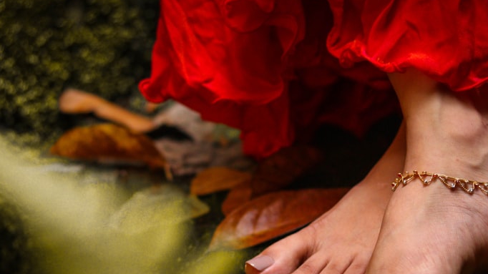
the fallen leaf at column 273, row 217 actual length	119 mm.
depth at the fallen leaf at column 273, row 217	614 mm.
line length the fallen leaf at column 273, row 217 to the anklet chain at column 475, row 184	176 mm.
